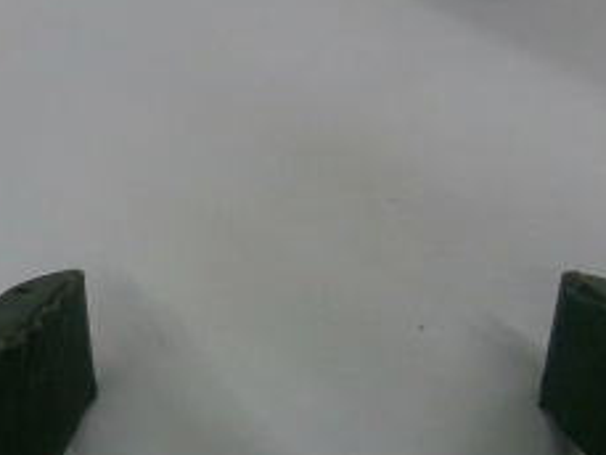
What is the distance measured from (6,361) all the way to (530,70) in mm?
133

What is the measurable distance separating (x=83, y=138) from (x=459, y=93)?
0.09m

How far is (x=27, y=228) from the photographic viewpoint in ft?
0.38

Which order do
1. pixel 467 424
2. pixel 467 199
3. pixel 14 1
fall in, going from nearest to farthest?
pixel 467 424 < pixel 467 199 < pixel 14 1

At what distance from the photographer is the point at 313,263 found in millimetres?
114

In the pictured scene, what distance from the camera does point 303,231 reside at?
11.8cm

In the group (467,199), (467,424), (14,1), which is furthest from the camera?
(14,1)

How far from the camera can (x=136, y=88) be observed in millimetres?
136

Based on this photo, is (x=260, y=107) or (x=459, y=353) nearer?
(x=459, y=353)

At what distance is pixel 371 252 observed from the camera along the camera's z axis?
11.6 centimetres

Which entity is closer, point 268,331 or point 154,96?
point 268,331

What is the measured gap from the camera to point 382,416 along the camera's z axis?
0.10 metres

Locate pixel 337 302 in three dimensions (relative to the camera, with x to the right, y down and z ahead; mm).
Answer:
(6, 14, 110)

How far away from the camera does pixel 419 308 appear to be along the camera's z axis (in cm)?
11.1

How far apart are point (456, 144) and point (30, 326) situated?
0.322 ft

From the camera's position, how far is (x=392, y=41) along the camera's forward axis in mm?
149

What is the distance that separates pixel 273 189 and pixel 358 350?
0.128ft

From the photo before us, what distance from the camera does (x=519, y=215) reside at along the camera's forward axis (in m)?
0.12

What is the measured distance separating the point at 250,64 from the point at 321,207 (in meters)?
0.04

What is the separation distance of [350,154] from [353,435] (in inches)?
2.37

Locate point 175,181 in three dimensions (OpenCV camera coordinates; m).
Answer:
(-0.027, -0.010, 0.123)

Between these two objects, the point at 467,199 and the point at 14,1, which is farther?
the point at 14,1

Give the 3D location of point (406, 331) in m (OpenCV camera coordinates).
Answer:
(0.019, 0.020, 0.108)
